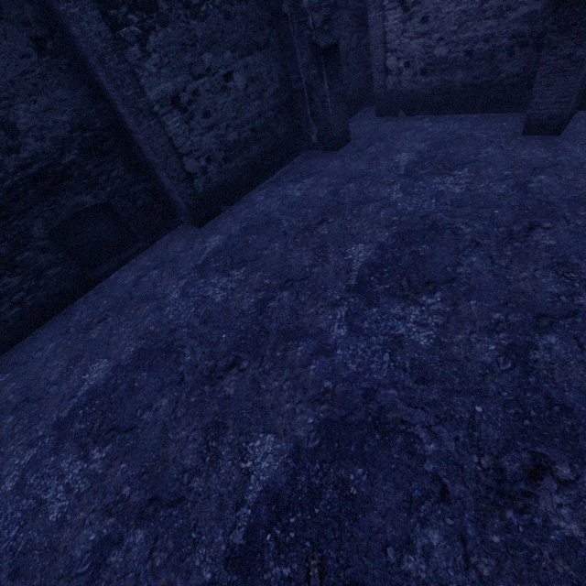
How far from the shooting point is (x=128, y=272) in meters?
6.69

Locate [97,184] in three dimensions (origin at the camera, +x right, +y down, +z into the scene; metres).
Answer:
(-4.02, -2.23, 6.03)

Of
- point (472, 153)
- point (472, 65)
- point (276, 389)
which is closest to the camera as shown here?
point (276, 389)

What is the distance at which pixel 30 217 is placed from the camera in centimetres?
545

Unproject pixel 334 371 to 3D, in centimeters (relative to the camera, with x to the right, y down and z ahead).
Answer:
(51, 95, 357)

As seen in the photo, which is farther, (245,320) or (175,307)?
(175,307)

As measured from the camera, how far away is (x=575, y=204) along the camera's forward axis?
4.29 m

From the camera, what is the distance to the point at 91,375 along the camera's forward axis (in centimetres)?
472

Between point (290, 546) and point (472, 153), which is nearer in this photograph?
point (290, 546)

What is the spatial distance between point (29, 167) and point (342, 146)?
6.92 metres

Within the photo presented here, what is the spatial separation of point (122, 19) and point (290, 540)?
25.1ft

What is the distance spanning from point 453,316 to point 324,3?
7.06 meters

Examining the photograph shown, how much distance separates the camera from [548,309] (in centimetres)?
334

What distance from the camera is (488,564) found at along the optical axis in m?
2.16

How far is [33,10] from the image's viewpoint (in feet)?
15.2

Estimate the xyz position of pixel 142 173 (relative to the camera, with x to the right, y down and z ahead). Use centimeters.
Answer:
(-338, -268, 657)

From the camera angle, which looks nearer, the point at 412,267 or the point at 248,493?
the point at 248,493

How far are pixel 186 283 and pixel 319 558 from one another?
4.68 m

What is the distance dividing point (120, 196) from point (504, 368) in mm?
7443

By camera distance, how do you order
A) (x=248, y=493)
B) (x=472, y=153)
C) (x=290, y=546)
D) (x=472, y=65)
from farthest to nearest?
(x=472, y=65)
(x=472, y=153)
(x=248, y=493)
(x=290, y=546)

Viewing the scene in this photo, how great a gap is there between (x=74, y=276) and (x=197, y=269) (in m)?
2.77

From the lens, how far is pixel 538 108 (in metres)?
5.48

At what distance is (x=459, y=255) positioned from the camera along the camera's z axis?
4.25 metres
